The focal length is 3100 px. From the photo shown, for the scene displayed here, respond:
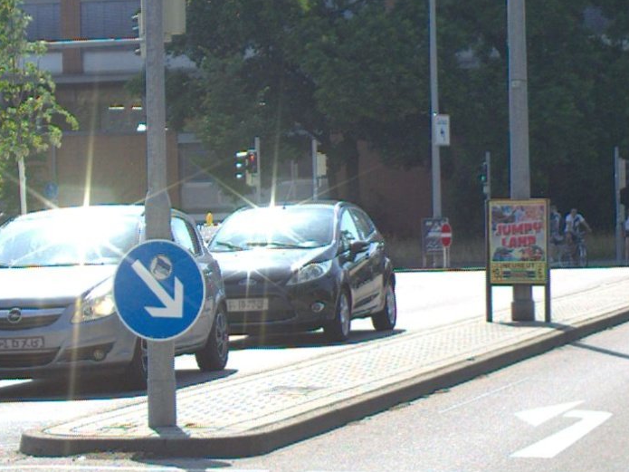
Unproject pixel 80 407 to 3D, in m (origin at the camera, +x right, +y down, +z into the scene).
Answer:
(-1.69, 1.23, 22.29)

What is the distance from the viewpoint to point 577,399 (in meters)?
22.7

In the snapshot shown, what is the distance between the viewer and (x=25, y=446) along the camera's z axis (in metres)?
19.1

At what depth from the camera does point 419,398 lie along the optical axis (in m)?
21.7

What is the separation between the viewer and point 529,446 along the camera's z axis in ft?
61.1

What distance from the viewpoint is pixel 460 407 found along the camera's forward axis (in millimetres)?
21744

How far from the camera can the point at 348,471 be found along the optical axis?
1695cm

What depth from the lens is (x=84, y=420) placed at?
69.0 ft

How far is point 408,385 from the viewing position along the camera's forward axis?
22.2 m

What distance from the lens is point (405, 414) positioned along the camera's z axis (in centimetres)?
2116
